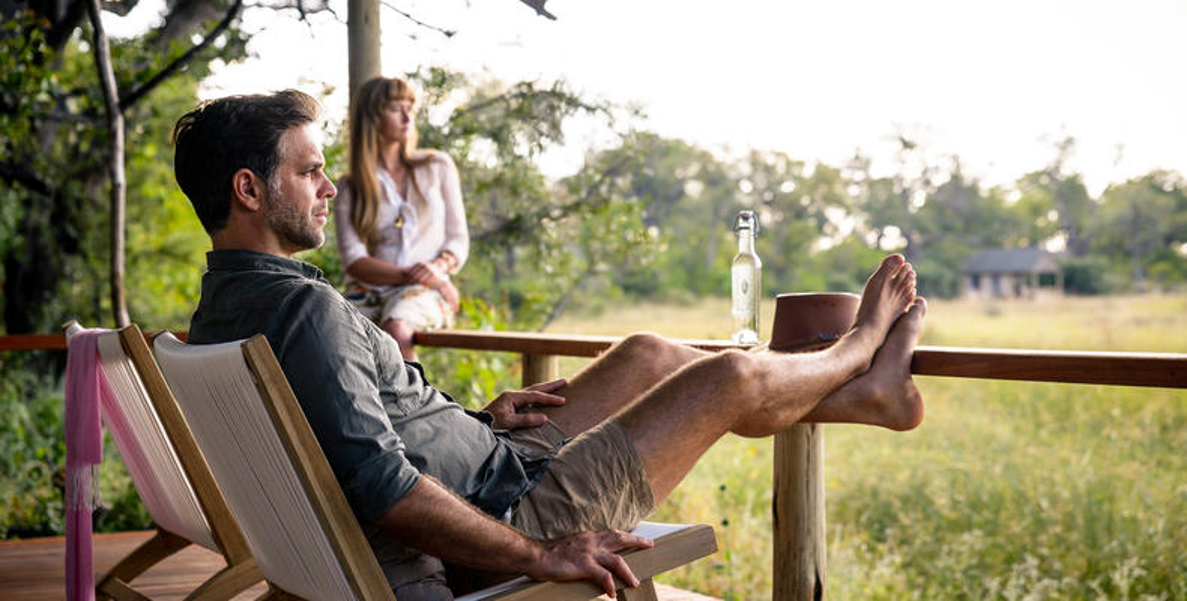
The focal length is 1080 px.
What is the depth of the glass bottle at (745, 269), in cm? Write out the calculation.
Edge pixels: (746, 210), (745, 345)
Real size: about 33.4 cm
Size in pixels = sqrt((746 - 745)^2 + (345 - 210)^2) = 135 px
Distance = focal length * real size / size in pixels = 1080 * 33.4 / 135 = 267.2 cm
